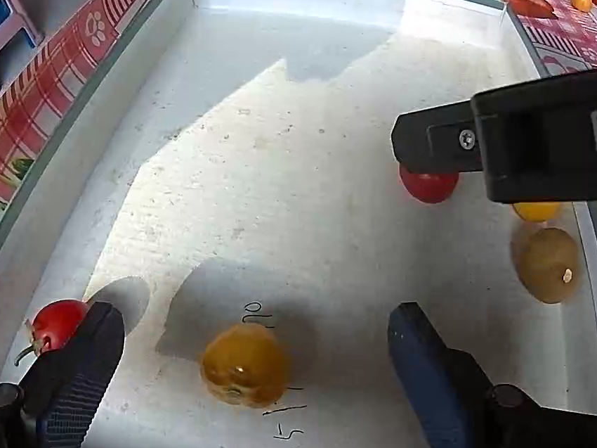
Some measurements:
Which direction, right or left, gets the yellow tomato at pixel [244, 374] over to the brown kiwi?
Right.

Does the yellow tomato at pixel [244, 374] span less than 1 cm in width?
No.

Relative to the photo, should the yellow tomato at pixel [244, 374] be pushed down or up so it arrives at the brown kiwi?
Up.

